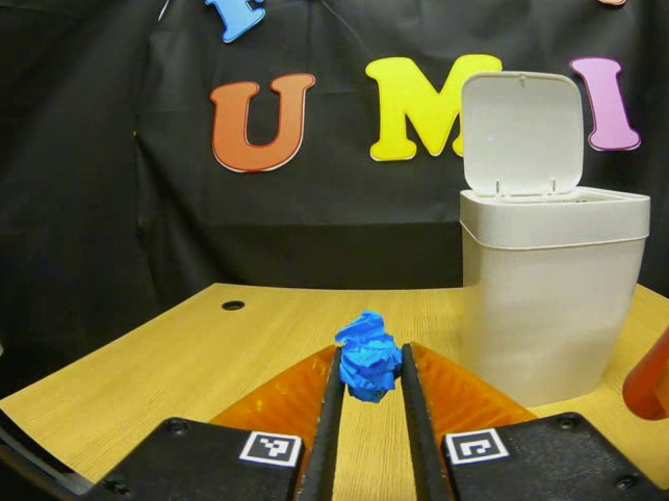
[request] Estimate depth: the surface at 315,324.
[reply] about 59.9 centimeters
[request] From this vantage point, how far off is the surface at 505,184?
[reply] about 40.8 centimeters
[request] What is the true 3D distance from the surface at 109,238 to the surface at 505,184?
[reply] about 89.1 centimeters
[request] Which is the more faraway one, the surface at 109,238 or the surface at 585,71?
[reply] the surface at 109,238
[request] Which one is deeper in the image, the surface at 513,22 or the surface at 384,420?
[reply] the surface at 513,22
[request] What distance is there between the surface at 327,152 and the surface at 513,22?
[reply] about 63.6 centimeters
[request] What depth would a depth sensor at the camera report for the surface at 327,152?
[reply] about 75.9 centimeters
